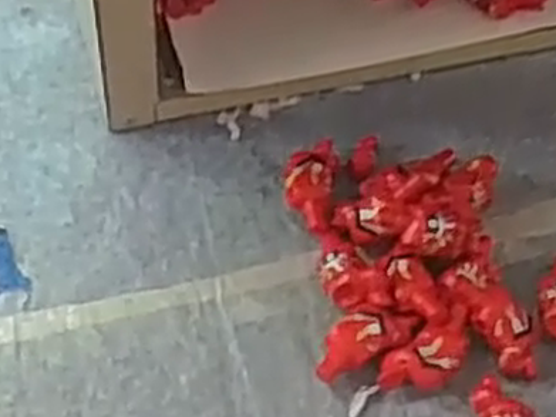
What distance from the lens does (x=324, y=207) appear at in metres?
0.383

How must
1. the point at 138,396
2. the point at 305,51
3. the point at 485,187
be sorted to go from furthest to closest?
the point at 305,51 > the point at 485,187 > the point at 138,396

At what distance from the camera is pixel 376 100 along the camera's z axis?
1.389ft

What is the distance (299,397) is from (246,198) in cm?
8.1

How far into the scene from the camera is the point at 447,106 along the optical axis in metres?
0.425

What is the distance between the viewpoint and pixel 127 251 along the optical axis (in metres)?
0.379

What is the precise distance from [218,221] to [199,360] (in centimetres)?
5.6

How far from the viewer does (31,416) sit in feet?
1.120

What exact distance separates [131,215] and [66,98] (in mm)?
60

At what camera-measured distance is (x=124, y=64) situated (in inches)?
14.86

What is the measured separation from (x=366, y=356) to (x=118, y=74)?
13.1 cm

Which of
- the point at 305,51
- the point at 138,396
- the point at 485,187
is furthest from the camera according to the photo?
the point at 305,51

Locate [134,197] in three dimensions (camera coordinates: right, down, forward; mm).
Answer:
(-53, -4, 392)

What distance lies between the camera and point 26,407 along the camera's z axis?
0.343 metres

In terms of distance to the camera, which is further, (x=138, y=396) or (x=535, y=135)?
(x=535, y=135)

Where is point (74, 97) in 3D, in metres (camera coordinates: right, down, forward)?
(-0.079, -0.043, 0.416)

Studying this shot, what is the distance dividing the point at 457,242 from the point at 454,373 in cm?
4.5

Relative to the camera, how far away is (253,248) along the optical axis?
0.384 meters

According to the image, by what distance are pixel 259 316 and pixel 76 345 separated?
64 mm

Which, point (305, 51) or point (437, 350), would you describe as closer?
point (437, 350)

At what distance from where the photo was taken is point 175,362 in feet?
1.172

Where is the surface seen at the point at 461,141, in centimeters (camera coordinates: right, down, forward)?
(6.9, -2.5, 41.4)

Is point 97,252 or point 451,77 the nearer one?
point 97,252
